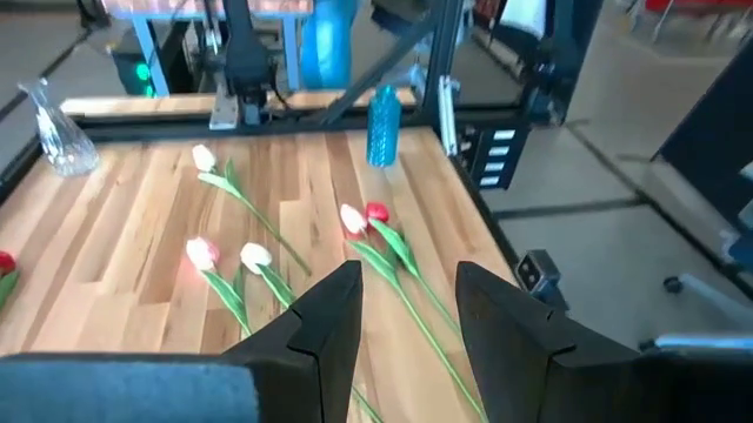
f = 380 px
Jaw opening for the blue vase located at (x=385, y=109)?
a) 26 mm
b) 109 mm
c) 53 mm
d) 224 mm

c) 53 mm

Tell me the distance from the viewpoint to the blue vase located at (x=385, y=109).
a) 1265 mm
b) 634 mm
c) 895 mm
d) 1787 mm

b) 634 mm

Estimate the actual length of the blue vase located at (x=385, y=109).
a) 139 mm
b) 415 mm
c) 240 mm

a) 139 mm

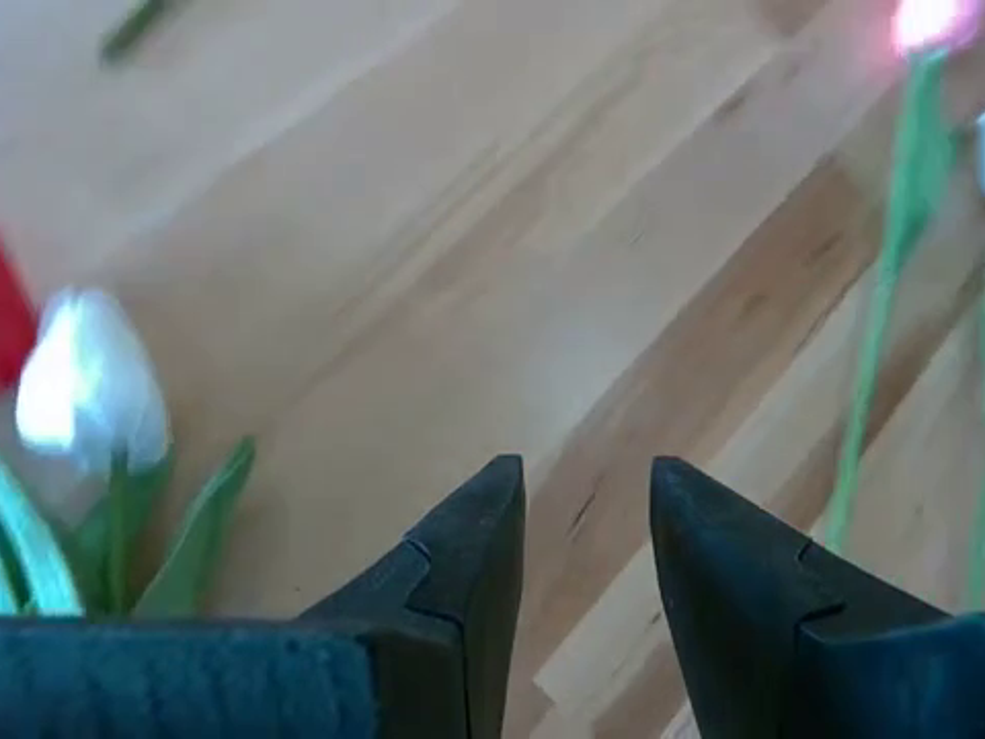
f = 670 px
Tell me the distance from the viewpoint to the leaf located at (x=171, y=598).
a) 120 mm
b) 86 mm
c) 169 mm
d) 237 mm

c) 169 mm

Estimate the actual length of the white tulip located at (x=89, y=409).
a) 26 mm
b) 16 mm
c) 43 mm
d) 10 mm

c) 43 mm

